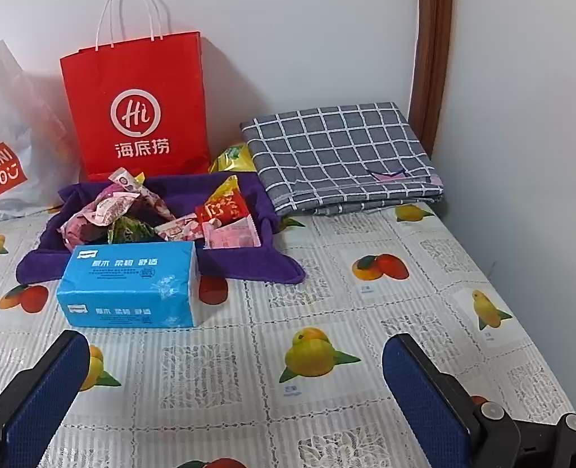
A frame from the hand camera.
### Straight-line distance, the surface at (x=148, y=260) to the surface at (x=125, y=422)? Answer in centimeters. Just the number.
18

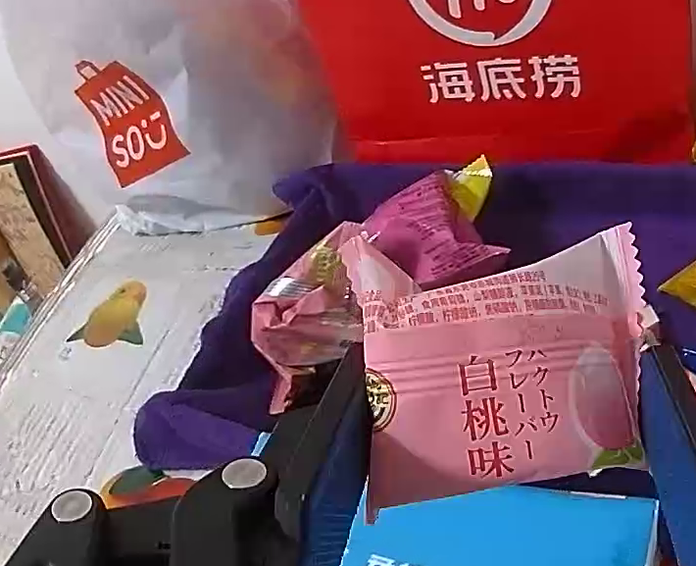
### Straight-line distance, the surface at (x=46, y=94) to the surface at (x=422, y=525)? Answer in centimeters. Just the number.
44

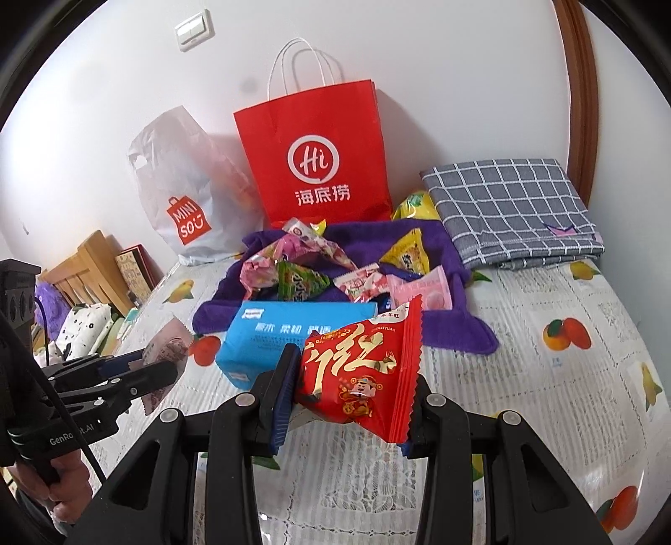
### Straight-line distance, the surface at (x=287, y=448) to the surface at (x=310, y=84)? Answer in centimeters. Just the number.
56

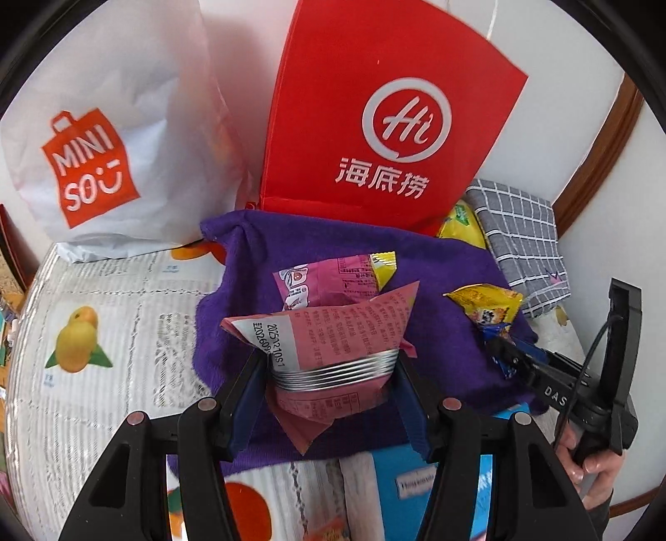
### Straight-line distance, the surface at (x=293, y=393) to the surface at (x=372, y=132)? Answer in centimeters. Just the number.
20

